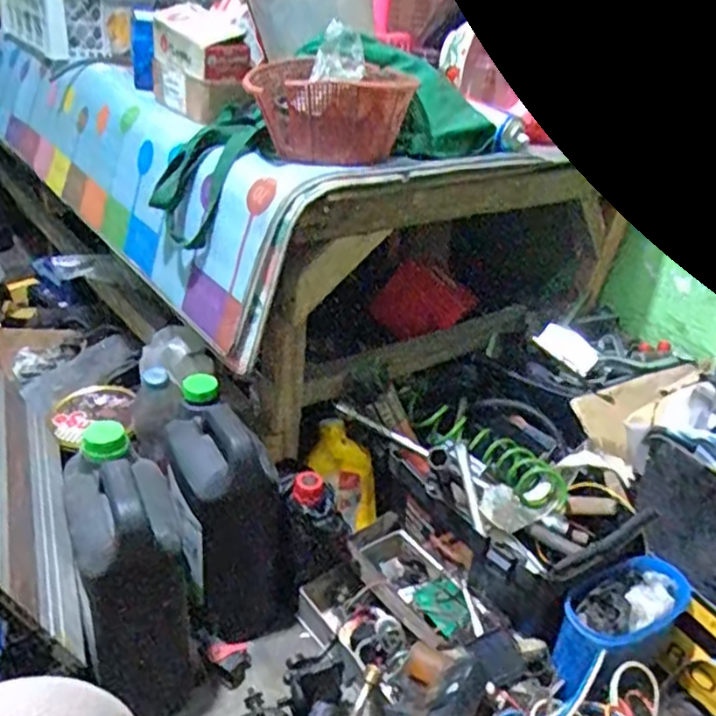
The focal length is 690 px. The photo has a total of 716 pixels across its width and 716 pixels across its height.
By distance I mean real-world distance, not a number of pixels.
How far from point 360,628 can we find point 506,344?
55.1 centimetres

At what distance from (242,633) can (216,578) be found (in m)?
0.109

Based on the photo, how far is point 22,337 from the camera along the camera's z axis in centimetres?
141.3

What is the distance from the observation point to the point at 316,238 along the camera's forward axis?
2.657ft

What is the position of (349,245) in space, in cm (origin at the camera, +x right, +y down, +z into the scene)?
(-1.0, -13.8, 84.2)

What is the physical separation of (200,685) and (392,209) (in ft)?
2.120

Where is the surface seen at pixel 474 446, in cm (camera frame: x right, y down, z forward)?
(18.0, 13.7, 105.6)

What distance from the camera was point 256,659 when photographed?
92.9 cm

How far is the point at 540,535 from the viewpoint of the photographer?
96.1cm

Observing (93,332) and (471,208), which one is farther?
(93,332)

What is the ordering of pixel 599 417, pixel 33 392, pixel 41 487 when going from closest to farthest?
pixel 41 487 < pixel 599 417 < pixel 33 392

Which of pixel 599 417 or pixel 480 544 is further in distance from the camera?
pixel 599 417

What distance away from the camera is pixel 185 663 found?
0.861 meters

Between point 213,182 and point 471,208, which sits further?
point 471,208

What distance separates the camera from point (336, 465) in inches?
40.59

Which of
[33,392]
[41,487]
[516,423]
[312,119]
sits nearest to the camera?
[312,119]

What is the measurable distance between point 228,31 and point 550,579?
898mm

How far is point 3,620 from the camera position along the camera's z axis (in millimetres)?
653

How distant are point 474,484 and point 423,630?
0.670 feet

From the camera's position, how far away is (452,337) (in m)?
1.179

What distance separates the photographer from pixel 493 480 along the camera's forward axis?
1.008m

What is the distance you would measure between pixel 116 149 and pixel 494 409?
735mm

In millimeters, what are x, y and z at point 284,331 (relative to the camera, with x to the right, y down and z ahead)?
(-100, -36, 931)
